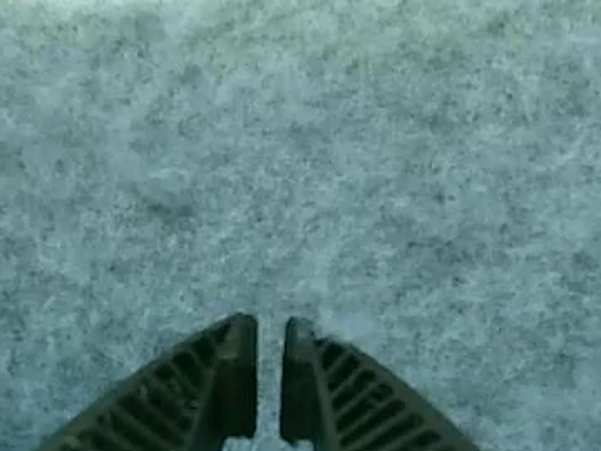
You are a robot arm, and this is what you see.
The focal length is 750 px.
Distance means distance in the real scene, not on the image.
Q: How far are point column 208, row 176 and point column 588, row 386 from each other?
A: 87 millimeters
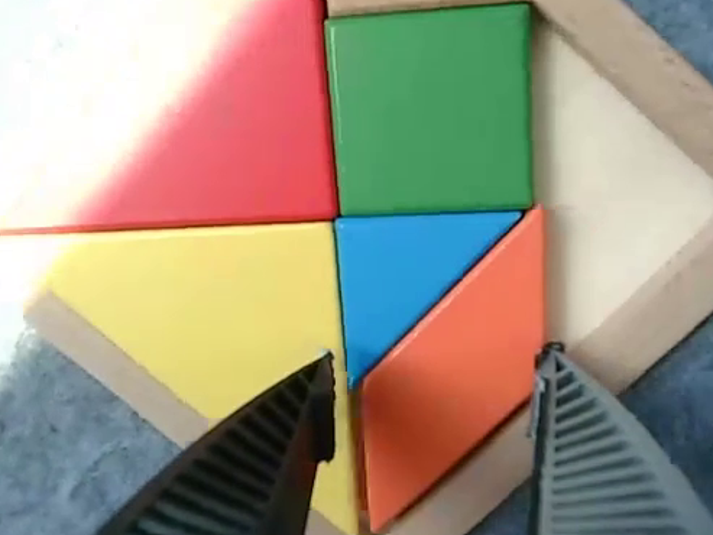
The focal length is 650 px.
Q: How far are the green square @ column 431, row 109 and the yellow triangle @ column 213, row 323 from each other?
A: 61 millimeters
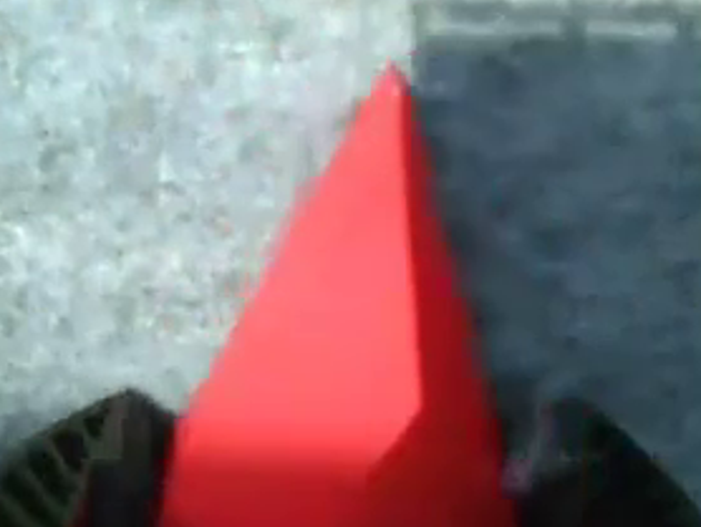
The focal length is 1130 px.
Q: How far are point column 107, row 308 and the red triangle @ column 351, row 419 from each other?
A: 27 millimeters
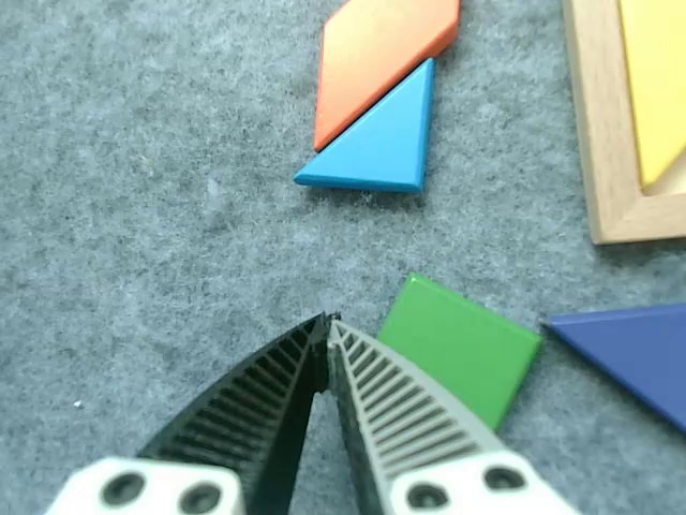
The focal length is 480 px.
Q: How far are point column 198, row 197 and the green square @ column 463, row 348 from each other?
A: 85 millimeters
